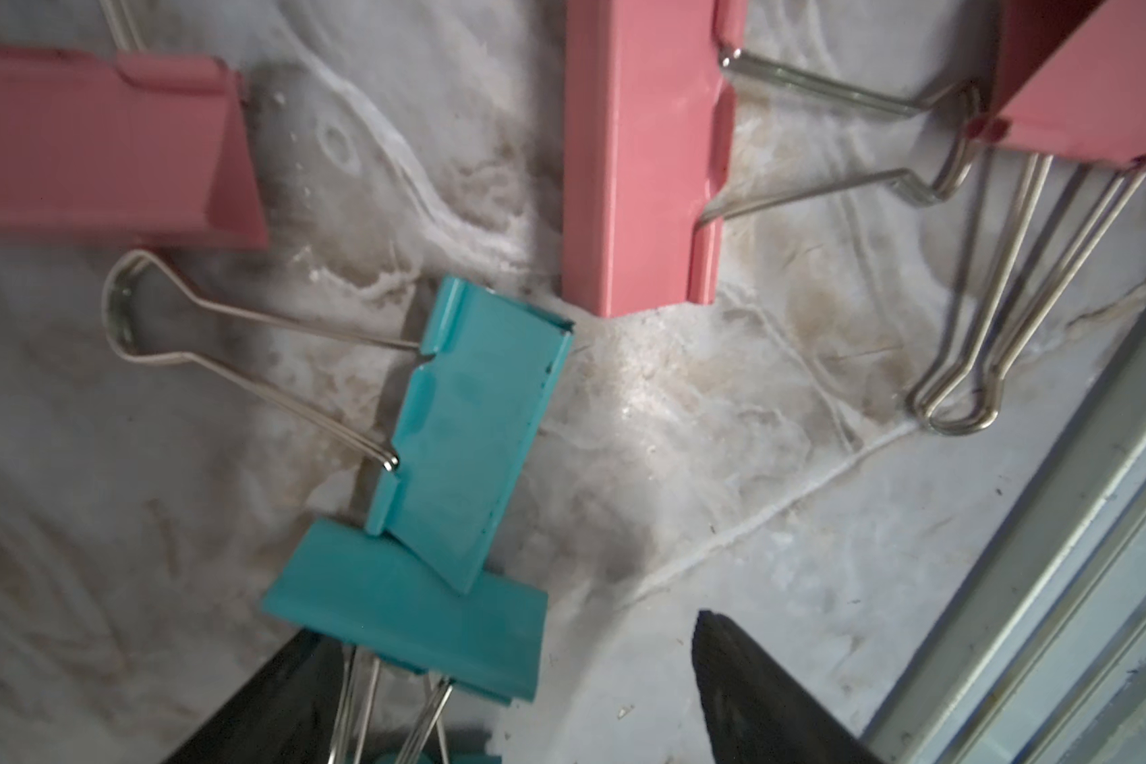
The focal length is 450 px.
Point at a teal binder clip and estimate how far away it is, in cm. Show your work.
Location: (496, 345)
Edges: (104, 295), (524, 460)
Size in pixels = √((524 - 104)² + (460 - 295)²) = 451 px
Physical size ≈ 7.9 cm
Distance from the camera = focal length × physical size / size in pixels = 450 × 7.9 / 451 = 7.9 cm
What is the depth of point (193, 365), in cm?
8.6
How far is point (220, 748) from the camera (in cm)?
6.3
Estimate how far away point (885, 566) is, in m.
0.12
